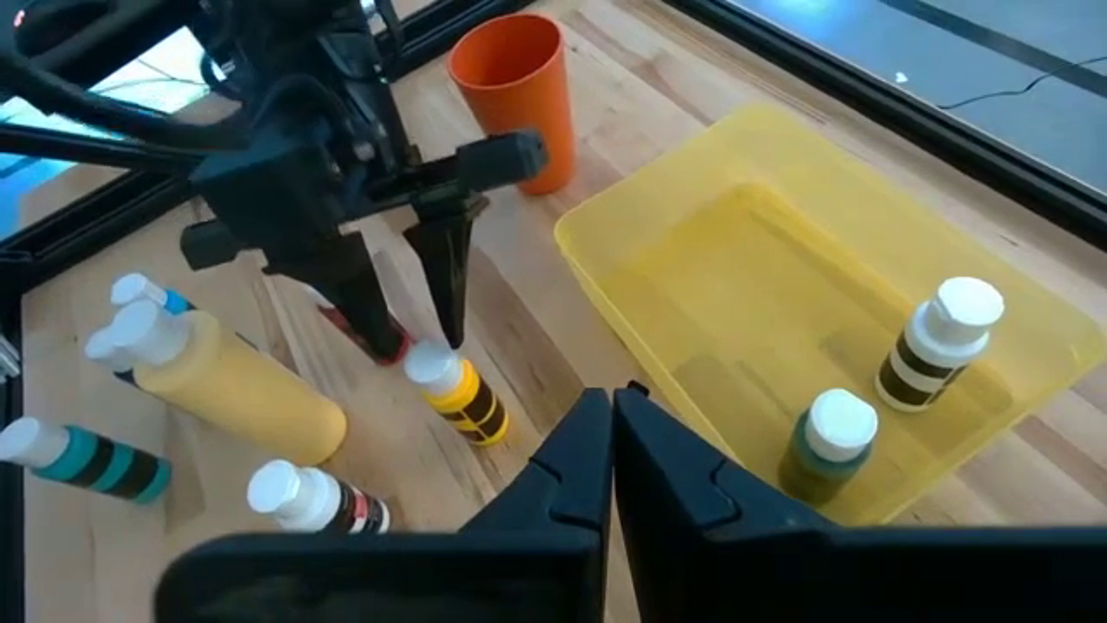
Roughly where is the orange-red cup relative to the camera, in inches? Use x right, y up, z forward for the axes and give x, y, z. Answer: (-1.0, 5.8, 15.5)
pos of the small yellow-and-black striped bottle relative to cam, x right, y up, z forward, in inches Answer: (-2.6, -1.2, 11.8)
